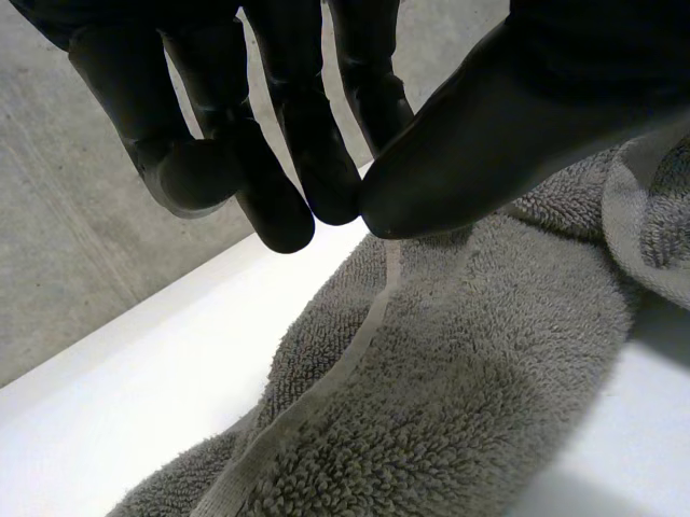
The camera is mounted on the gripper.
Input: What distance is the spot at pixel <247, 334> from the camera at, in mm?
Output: about 367mm
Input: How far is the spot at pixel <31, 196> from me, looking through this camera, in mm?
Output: about 521mm
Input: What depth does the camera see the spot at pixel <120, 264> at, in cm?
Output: about 58.2cm
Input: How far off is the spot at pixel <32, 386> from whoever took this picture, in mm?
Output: about 474mm
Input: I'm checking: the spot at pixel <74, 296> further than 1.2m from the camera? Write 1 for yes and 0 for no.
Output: 0
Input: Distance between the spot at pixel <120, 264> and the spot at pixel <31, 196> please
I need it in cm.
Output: about 13.0cm
